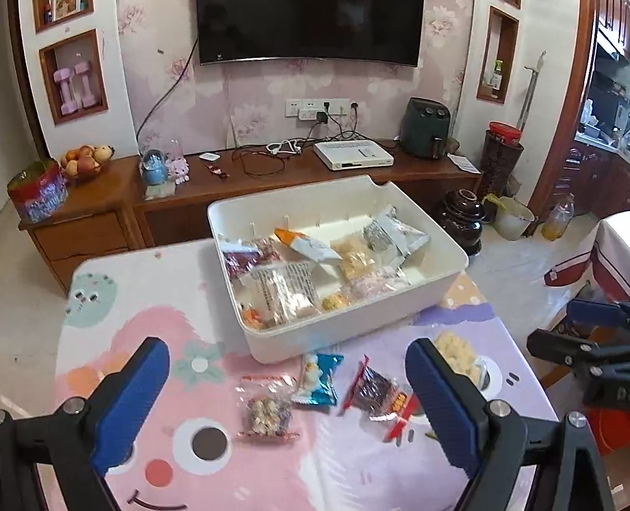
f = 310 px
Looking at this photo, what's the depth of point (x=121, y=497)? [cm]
About 21.1 centimetres from the camera.
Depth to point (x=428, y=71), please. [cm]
Maybe 147.1 centimetres.
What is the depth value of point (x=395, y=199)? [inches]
Looks like 20.9 inches.
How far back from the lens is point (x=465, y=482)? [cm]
25.6 centimetres or so.
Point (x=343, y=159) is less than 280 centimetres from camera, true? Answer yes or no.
Yes.
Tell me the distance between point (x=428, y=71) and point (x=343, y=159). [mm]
Around 816 millimetres, point to point.
